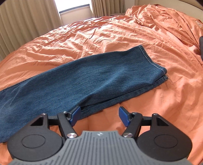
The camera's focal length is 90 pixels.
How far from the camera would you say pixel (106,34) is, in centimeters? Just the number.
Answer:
52.6
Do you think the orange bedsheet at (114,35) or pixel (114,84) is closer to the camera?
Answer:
pixel (114,84)
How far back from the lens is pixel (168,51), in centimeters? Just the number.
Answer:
35.9
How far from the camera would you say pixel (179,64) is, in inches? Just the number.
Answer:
12.0
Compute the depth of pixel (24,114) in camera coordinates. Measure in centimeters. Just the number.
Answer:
23.3
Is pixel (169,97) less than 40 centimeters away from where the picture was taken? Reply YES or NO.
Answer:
YES.
